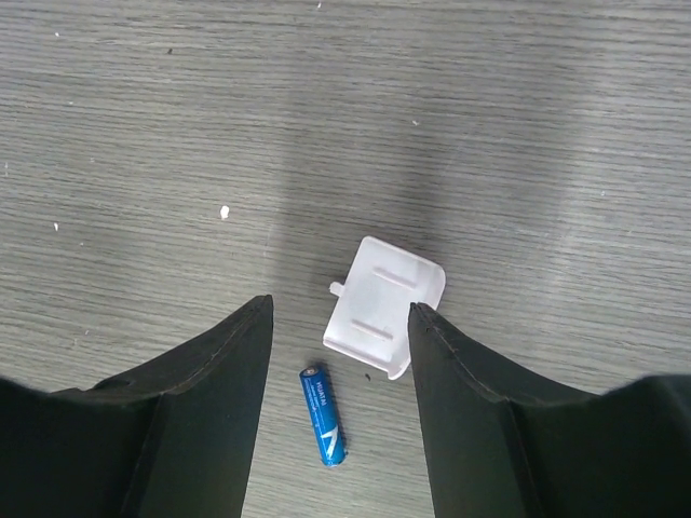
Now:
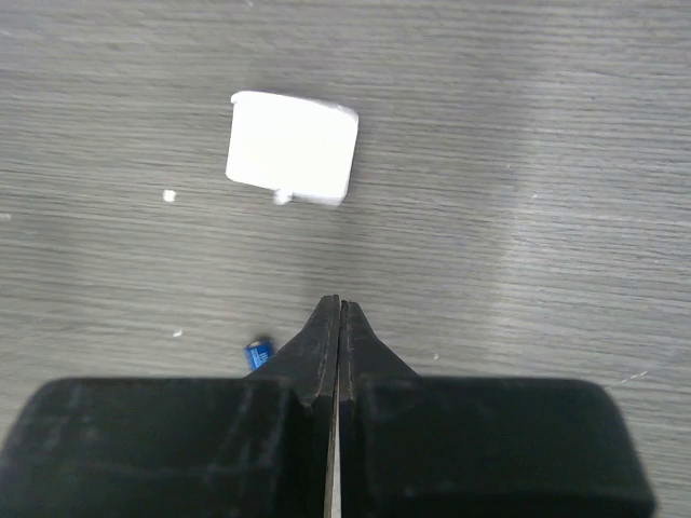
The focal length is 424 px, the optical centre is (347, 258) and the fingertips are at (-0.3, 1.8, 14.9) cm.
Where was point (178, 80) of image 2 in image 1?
[238, 89]
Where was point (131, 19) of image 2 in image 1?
[189, 21]
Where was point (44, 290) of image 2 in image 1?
[94, 303]
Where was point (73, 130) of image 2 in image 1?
[125, 139]
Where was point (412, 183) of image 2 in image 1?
[492, 210]
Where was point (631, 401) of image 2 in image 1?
out of view
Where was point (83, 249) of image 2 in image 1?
[134, 263]
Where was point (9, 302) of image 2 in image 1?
[60, 312]
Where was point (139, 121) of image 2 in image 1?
[195, 131]
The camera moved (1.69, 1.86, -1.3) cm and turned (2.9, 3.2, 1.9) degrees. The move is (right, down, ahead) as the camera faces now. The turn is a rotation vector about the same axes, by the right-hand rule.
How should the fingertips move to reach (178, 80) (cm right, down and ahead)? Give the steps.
Match in image 1: (238, 89)
Lens distortion: small
With the camera's turn undone = (238, 89) rotated by (-2.9, -3.2, -1.9) degrees = (209, 115)
Shift in y = 115 - 80 = 35 px
Pixels from centre = 115 - 258 = -143 px
Depth = (focal length * move down - pixels from centre * move ahead) / shift = (424 * 1.86 - (-143) * (-1.3)) / 35 = (788.64 - 185.9) / 35 = 602.74 / 35 = 17.2 cm
Right of the camera = (x - centre x) * depth / focal length = (178 - 347) * 17.2 / 424 = -6.9 cm
Down from the camera = (y - centre y) * depth / focal length = (80 - 258) * 17.2 / 424 = -7.2 cm
From the fingertips = (right, down, depth) - fingertips = (-6.9, -7.2, 17.2) - (-0.3, 1.8, 14.9) = (-6.6, -9.0, 2.3) cm
Between the fingers? no
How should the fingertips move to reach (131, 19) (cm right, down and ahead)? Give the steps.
Match in image 1: (189, 21)
Lens distortion: small
With the camera's turn undone = (189, 21) rotated by (-2.9, -3.2, -1.9) degrees = (159, 49)
Shift in y = 49 - 19 = 30 px
Pixels from centre = 49 - 258 = -209 px
Depth = (focal length * move down - pixels from centre * move ahead) / shift = (424 * 1.86 - (-209) * (-1.3)) / 30 = (788.64 - 271.7) / 30 = 516.94 / 30 = 17.2 cm
Right of the camera ~ -8.9 cm
Down from the camera ~ -9.8 cm
From the fingertips = (right, down, depth) - fingertips = (-8.9, -9.8, 17.2) - (-0.3, 1.8, 14.9) = (-8.6, -11.6, 2.3) cm
Between the fingers? no
